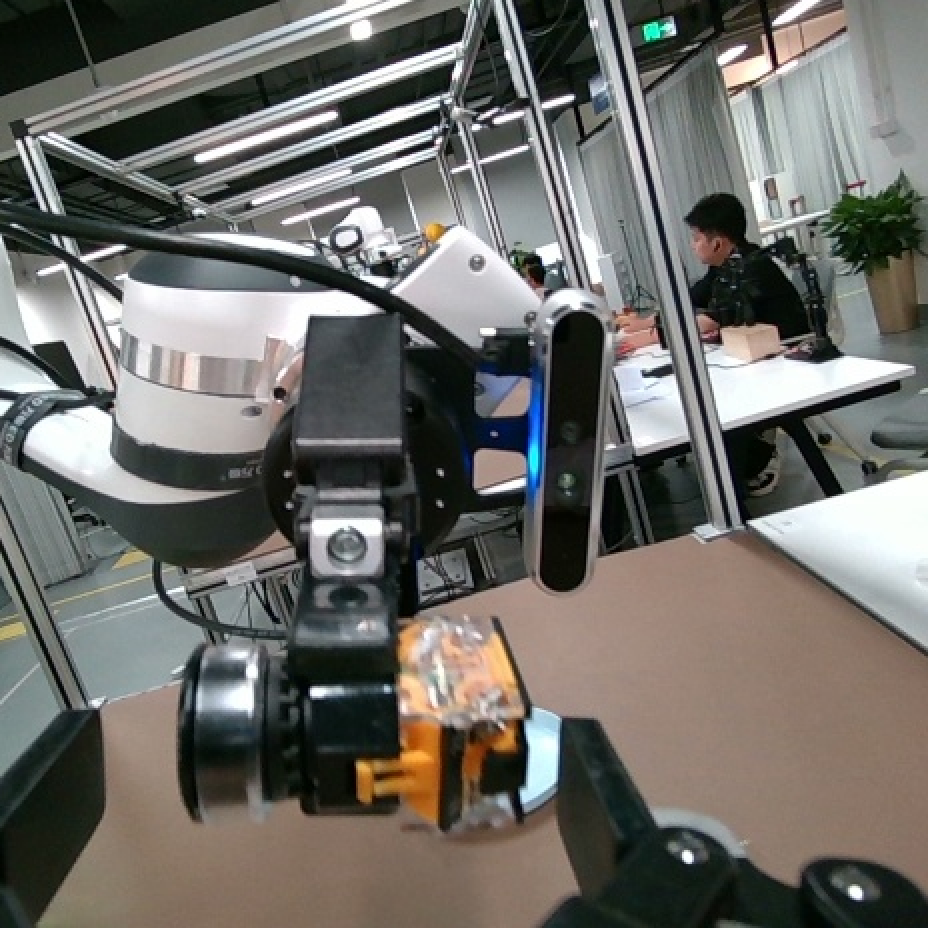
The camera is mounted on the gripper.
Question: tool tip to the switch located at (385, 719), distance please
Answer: 29 mm

